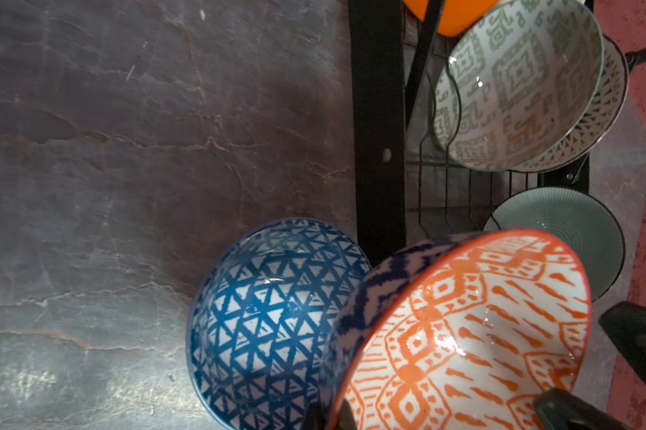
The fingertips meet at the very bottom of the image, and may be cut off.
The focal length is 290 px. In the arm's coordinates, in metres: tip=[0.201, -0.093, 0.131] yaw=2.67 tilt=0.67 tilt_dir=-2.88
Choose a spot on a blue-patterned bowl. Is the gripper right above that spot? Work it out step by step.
Blue-patterned bowl: at (271, 298)
Going straight down, the gripper lands at: (245, 337)
Offset right in the picture ≈ 0.016 m
Offset up in the picture ≈ 0.022 m
Picture right, in the arm's axes = (cos(yaw), sin(yaw)) = (cos(2.67), sin(2.67)) = (-0.891, 0.454)
Picture up, in the arm's axes = (-sin(yaw), cos(yaw)) = (-0.454, -0.891)
Move = offset right · picture right + offset up · picture up = 0.016 · (-0.891, 0.454) + 0.022 · (-0.454, -0.891) = (-0.024, -0.012) m
Target = tip + move = (0.201, -0.093) + (-0.024, -0.012) = (0.177, -0.105) m
Distance to move = √((-0.024)² + (-0.012)²) = 0.027 m
Lined up (within 0.02 m)? 0.027 ≥ 0.02, so no
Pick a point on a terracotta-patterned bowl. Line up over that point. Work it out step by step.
Terracotta-patterned bowl: at (463, 326)
Going straight down, the gripper lands at: (245, 337)
Offset right in the picture ≈ 0.089 m
Offset up in the picture ≈ 0.013 m
Picture right, in the arm's axes = (cos(yaw), sin(yaw)) = (cos(2.67), sin(2.67)) = (-0.891, 0.454)
Picture up, in the arm's axes = (-sin(yaw), cos(yaw)) = (-0.454, -0.891)
Move = offset right · picture right + offset up · picture up = 0.089 · (-0.891, 0.454) + 0.013 · (-0.454, -0.891) = (-0.085, 0.029) m
Target = tip + move = (0.201, -0.093) + (-0.085, 0.029) = (0.116, -0.064) m
Distance to move = √((-0.085)² + 0.029²) = 0.090 m
Lined up before moving (within 0.02 m)? 0.090 ≥ 0.02, so no
